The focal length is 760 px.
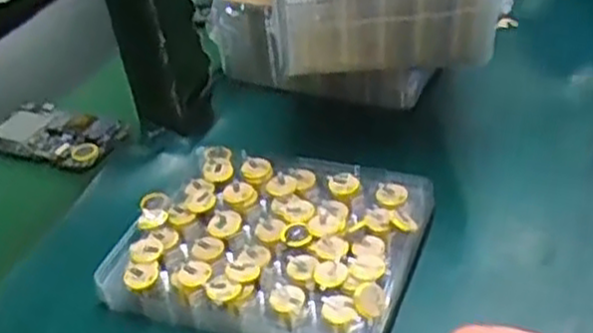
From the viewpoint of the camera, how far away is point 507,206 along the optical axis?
1.704 ft

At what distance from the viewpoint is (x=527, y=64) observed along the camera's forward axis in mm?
689

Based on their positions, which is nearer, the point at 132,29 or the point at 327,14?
the point at 327,14

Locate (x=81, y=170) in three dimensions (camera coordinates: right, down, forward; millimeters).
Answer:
(-168, 4, 599)

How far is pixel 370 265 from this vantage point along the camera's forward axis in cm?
42.9

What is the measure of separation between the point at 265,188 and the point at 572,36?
364 mm

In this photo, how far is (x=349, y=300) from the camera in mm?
412

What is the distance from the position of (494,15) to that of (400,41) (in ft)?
0.20

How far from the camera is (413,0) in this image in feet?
1.54

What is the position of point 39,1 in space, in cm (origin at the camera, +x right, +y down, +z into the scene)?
(-29.2, -18.7, 87.6)

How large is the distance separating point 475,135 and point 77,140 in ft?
1.06

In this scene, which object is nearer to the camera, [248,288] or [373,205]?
[248,288]

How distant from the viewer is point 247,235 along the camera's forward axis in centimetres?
47.2

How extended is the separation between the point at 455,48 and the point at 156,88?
219 millimetres

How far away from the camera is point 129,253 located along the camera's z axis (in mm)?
461

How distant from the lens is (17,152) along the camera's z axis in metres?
0.62

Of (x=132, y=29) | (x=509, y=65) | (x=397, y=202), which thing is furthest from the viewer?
(x=509, y=65)

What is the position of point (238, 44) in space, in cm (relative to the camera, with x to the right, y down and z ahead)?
(-4.7, -9.9, 62.0)

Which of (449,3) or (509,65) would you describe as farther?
(509,65)

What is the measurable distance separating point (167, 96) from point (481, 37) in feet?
0.75

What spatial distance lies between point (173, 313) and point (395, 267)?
130mm

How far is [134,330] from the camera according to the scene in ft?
1.46

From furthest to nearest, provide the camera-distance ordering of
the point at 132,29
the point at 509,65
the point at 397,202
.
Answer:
1. the point at 509,65
2. the point at 132,29
3. the point at 397,202
